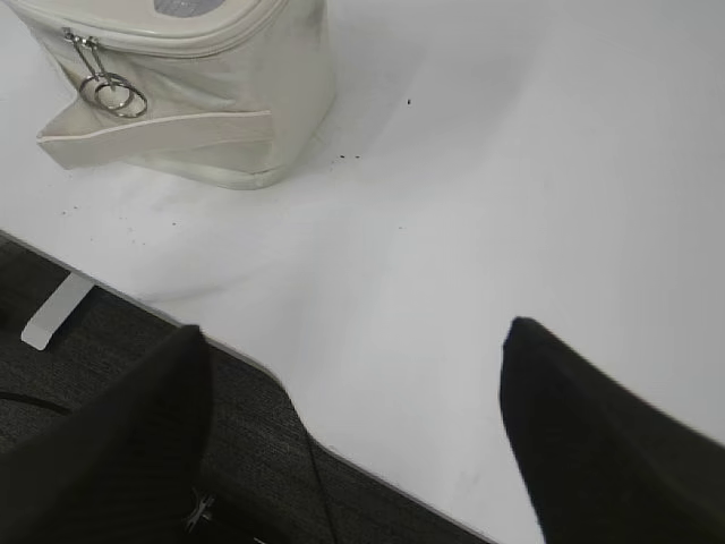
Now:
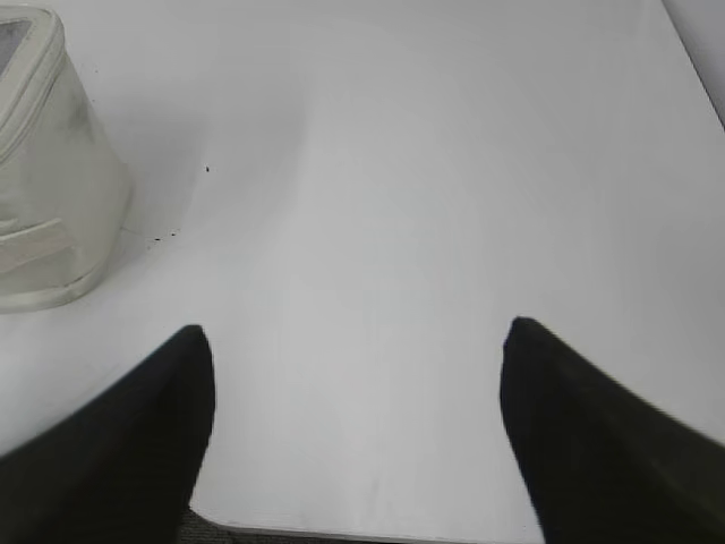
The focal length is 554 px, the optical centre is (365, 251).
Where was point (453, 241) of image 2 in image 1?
[644, 262]
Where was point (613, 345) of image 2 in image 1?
out of view
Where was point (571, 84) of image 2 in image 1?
out of view
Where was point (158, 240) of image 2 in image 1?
[342, 158]
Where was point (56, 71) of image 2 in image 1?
out of view
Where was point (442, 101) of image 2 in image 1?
[685, 101]
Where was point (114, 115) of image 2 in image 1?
[339, 21]
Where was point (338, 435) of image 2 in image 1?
[453, 412]
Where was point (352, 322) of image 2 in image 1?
[504, 306]
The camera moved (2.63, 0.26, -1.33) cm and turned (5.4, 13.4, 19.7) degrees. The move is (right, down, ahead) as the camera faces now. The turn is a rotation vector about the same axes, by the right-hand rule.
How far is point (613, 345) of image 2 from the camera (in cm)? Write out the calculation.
Same point in image 1: out of view, so can't triangulate
Estimated depth ≈ 36.4 cm
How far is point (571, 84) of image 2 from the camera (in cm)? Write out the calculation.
Same point in image 1: out of view, so can't triangulate
Estimated depth ≈ 52.3 cm
